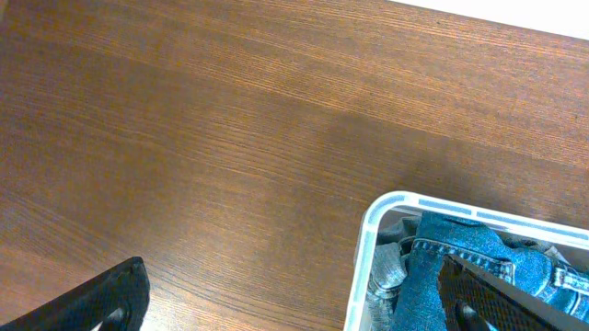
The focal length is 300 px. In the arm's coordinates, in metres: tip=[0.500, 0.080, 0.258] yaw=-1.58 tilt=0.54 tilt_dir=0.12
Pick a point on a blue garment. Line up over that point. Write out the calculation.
Blue garment: pixel (403, 302)
Going straight down, the gripper lands at: (311, 212)
Gap right in the image ~ 0.076 m
Gap up in the image ~ -0.060 m
Image right, in the arm's axes = (cos(yaw), sin(yaw)) = (cos(-1.58), sin(-1.58)) = (-0.009, -1.000)
Image up, in the arm's axes = (-sin(yaw), cos(yaw)) = (1.000, -0.009)
Move = gap right * image right + gap up * image up = 0.076 * (-0.009, -1.000) + (-0.060) * (1.000, -0.009) = (-0.061, -0.075) m
Target = tip + move = (0.500, 0.080) + (-0.061, -0.075) = (0.439, 0.005) m
Length of the move = sqrt((-0.061)**2 + (-0.075)**2) = 0.097 m
Already lined up (within 0.02 m)? 0.097 >= 0.02, so no
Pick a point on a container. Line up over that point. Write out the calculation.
Container: pixel (399, 202)
Going straight down, the gripper lands at: (311, 212)
Gap right in the image ~ 0.069 m
Gap up in the image ~ 0.019 m
Image right, in the arm's axes = (cos(yaw), sin(yaw)) = (cos(-1.58), sin(-1.58)) = (-0.009, -1.000)
Image up, in the arm's axes = (-sin(yaw), cos(yaw)) = (1.000, -0.009)
Move = gap right * image right + gap up * image up = 0.069 * (-0.009, -1.000) + 0.019 * (1.000, -0.009) = (0.018, -0.069) m
Target = tip + move = (0.500, 0.080) + (0.018, -0.069) = (0.518, 0.011) m
Length of the move = sqrt(0.018**2 + (-0.069)**2) = 0.071 m
Already lined up (within 0.02 m)? 0.071 >= 0.02, so no
